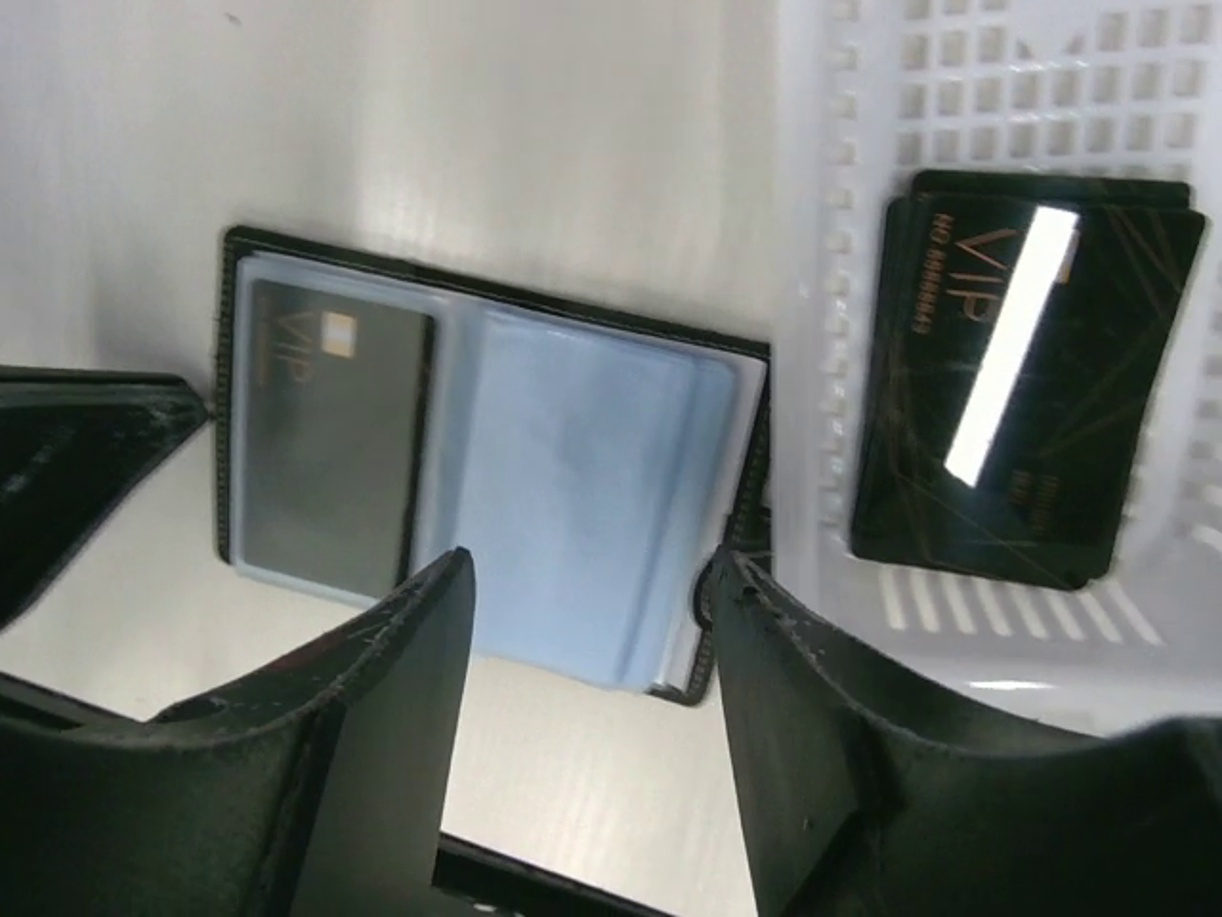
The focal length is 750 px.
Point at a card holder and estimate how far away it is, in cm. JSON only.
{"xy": [413, 411], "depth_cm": 19.9}
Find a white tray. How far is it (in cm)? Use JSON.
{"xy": [898, 86], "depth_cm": 15.9}
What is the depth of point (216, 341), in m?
0.210
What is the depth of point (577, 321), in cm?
18.6
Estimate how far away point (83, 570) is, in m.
0.257
